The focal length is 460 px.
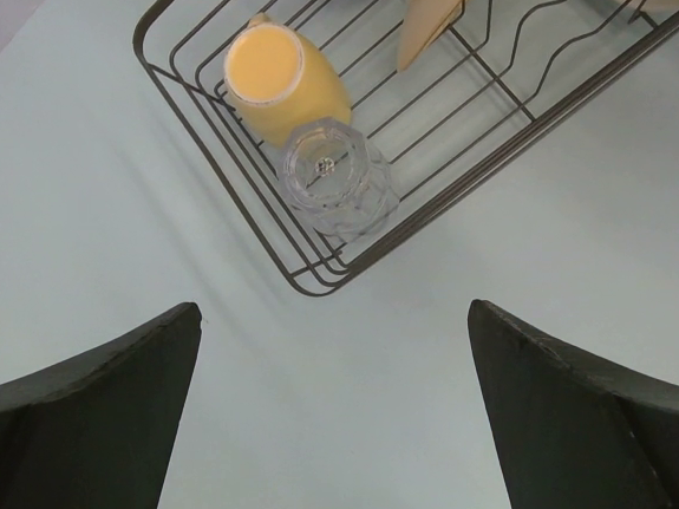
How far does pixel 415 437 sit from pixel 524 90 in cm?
30.3

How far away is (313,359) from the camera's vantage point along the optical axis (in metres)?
0.409

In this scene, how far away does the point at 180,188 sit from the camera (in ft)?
1.470

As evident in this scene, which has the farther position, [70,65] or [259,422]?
[70,65]

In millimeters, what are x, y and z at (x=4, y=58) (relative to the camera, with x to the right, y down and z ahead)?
(-377, -220, 507)

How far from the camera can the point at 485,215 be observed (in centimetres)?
38.0

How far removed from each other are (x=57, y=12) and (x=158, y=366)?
1.785ft

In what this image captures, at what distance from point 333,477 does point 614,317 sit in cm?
26.9

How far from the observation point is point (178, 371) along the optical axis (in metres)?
0.128

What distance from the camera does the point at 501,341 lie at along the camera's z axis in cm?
11.8

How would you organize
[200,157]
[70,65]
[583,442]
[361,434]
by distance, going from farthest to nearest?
[70,65], [200,157], [361,434], [583,442]

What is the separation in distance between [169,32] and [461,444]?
473 mm

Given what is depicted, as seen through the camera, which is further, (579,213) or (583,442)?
(579,213)

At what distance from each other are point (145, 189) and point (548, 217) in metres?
0.375

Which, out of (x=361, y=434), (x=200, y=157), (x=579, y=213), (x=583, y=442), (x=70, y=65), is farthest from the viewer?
(x=70, y=65)

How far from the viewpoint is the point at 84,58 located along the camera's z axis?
18.91 inches

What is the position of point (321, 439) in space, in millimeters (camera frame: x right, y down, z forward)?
(-16, 163, 404)

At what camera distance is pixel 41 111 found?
1.612 feet

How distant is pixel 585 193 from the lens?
36.2 centimetres

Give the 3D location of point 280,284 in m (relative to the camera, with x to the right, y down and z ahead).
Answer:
(-0.054, 0.026, 0.421)

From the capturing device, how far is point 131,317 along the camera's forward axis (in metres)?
0.456

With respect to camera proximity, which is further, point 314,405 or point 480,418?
point 314,405

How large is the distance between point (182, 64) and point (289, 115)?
0.682 ft
